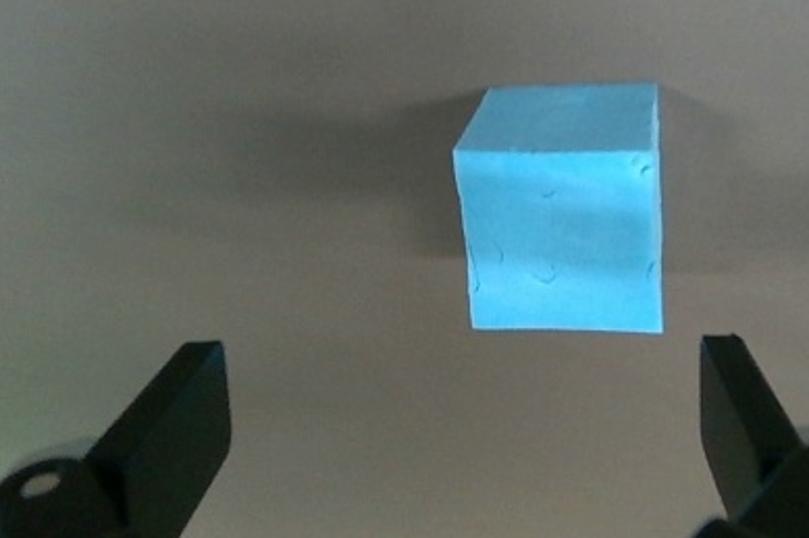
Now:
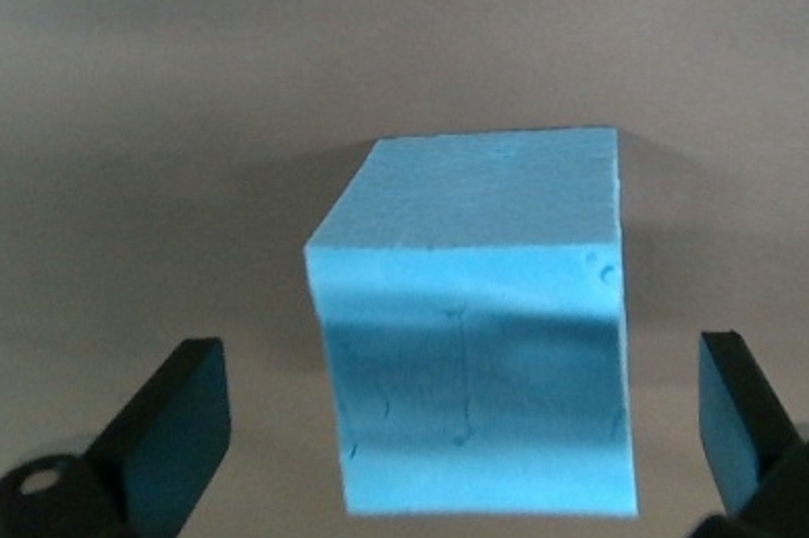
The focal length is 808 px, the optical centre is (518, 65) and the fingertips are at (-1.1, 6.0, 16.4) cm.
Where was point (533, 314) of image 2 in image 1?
[598, 198]
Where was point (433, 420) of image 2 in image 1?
[531, 266]
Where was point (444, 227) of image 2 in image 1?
[540, 141]
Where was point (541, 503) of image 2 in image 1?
[600, 325]
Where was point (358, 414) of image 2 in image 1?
[482, 260]
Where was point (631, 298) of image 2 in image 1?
[667, 207]
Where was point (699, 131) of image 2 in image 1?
[719, 87]
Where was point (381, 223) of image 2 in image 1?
[500, 138]
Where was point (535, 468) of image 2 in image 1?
[596, 301]
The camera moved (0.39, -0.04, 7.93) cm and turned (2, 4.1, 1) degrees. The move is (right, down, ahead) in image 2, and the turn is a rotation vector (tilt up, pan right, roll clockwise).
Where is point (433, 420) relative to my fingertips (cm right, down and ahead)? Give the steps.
In image 1: (531, 266)
Lens distortion: small
With the camera's turn undone = (531, 266) rotated by (-2, -4.1, -1) degrees = (477, 297)
Parallax in y = 297 - 420 = -123 px
Pixels from centre = 297 - 65 = 232 px
Depth = (focal length × move down - pixels from centre × move ahead) / parallax = (808 × (-0.04) - 232 × 7.93) / (-123) = (-32.32 - 1839.76) / (-123) = -1872.08 / (-123) = 15.2 cm
Right of the camera = (x - centre x) × depth / focal length = (433 - 518) × 15.2 / 808 = -1.6 cm
Down from the camera = (y - centre y) × depth / focal length = (420 - 65) × 15.2 / 808 = 6.7 cm
From the fingertips = (right, down, depth) - fingertips = (-1.6, 6.7, 15.2) - (-1.1, 6.0, 16.4) = (-0.5, 0.7, -1.2) cm
Between the fingers? yes
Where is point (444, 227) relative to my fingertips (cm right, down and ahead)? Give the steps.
In image 1: (540, 141)
Lens distortion: small
With the camera's turn undone = (540, 141) rotated by (-2, -4.1, -1) degrees = (484, 170)
Parallax in y = 170 - 227 = -57 px
Pixels from centre = 170 - 65 = 105 px
Depth = (focal length × move down - pixels from centre × move ahead) / parallax = (808 × (-0.04) - 105 × 7.93) / (-57) = (-32.32 - 832.65) / (-57) = -864.97 / (-57) = 15.2 cm
Right of the camera = (x - centre x) × depth / focal length = (444 - 518) × 15.2 / 808 = -1.4 cm
Down from the camera = (y - centre y) × depth / focal length = (227 - 65) × 15.2 / 808 = 3.0 cm
From the fingertips = (right, down, depth) - fingertips = (-1.4, 3.0, 15.2) - (-1.1, 6.0, 16.4) = (-0.3, -3.0, -1.2) cm
Between the fingers? no
